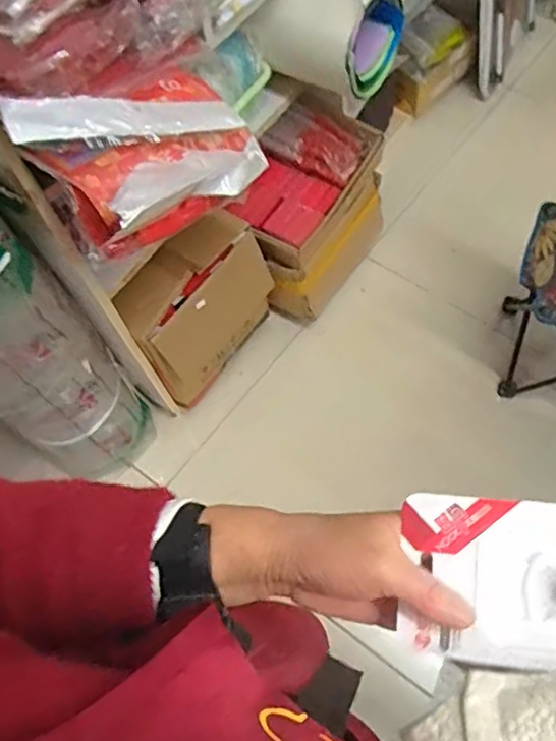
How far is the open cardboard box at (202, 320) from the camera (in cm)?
126.9
